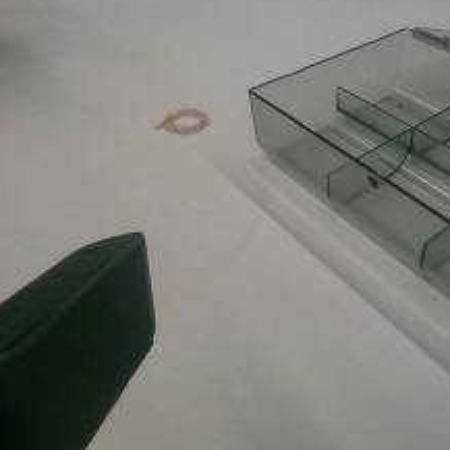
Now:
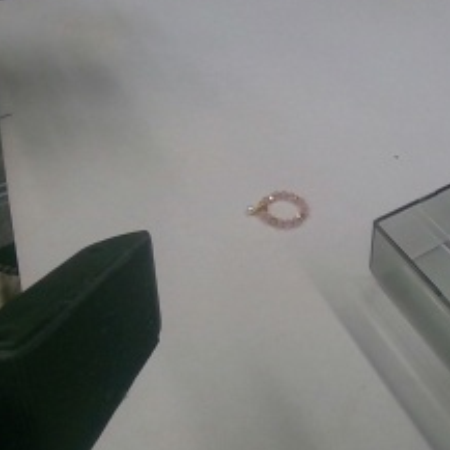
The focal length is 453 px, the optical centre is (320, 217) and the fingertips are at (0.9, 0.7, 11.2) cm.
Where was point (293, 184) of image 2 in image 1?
[193, 103]
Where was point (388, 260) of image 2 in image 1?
[268, 120]
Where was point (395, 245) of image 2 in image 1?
[270, 105]
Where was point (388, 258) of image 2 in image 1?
[267, 116]
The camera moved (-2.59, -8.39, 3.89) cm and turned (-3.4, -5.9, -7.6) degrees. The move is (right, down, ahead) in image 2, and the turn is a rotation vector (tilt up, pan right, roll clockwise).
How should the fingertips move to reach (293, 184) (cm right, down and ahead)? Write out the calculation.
Match in image 1: (193, 103)
Lens distortion: small
Corrected for the turn = (193, 103) rotated by (3.4, 5.9, 7.6) degrees = (258, 64)
Parallax in y = 64 − 184 = -120 px
Pixels from centre = 64 − 217 = -153 px
Depth = (focal length × move down − pixels from centre × move ahead) ÷ parallax = (453 × (-8.39) − (-153) × 3.89) ÷ (-120) = (-3800.67 − (-595.17)) ÷ (-120) = -3205.5 ÷ (-120) = 26.7 cm
Right of the camera = (x − centre x) × depth ÷ focal length = (293 − 320) × 26.7 ÷ 453 = -1.6 cm
Down from the camera = (y − centre y) × depth ÷ focal length = (184 − 217) × 26.7 ÷ 453 = -1.9 cm
From the fingertips = (right, down, depth) − fingertips = (-1.6, -1.9, 26.7) − (0.9, 0.7, 11.2) = (-2.5, -2.6, 15.5) cm
Between the fingers? no
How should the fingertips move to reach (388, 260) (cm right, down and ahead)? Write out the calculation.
Match in image 1: (268, 120)
Lens distortion: small
Corrected for the turn = (268, 120) rotated by (3.4, 5.9, 7.6) degrees = (330, 89)
Parallax in y = 89 − 260 = -171 px
Pixels from centre = 89 − 217 = -128 px
Depth = (focal length × move down − pixels from centre × move ahead) ÷ parallax = (453 × (-8.39) − (-128) × 3.89) ÷ (-171) = (-3800.67 − (-497.92)) ÷ (-171) = -3302.75 ÷ (-171) = 19.3 cm
Right of the camera = (x − centre x) × depth ÷ focal length = (388 − 320) × 19.3 ÷ 453 = 2.9 cm
Down from the camera = (y − centre y) × depth ÷ focal length = (260 − 217) × 19.3 ÷ 453 = 1.8 cm
From the fingertips = (right, down, depth) − fingertips = (2.9, 1.8, 19.3) − (0.9, 0.7, 11.2) = (2.0, 1.1, 8.1) cm
Between the fingers? no
